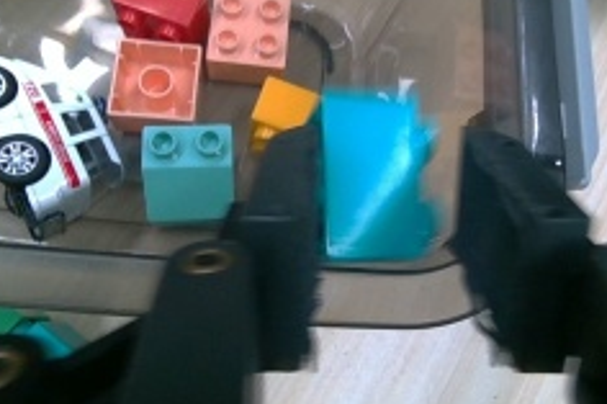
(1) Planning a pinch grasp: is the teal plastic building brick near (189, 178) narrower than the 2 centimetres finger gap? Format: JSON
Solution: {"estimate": false}
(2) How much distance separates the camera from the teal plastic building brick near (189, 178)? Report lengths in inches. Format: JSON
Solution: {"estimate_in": 7.9}
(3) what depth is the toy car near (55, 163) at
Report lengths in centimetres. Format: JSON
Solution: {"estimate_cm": 18.2}
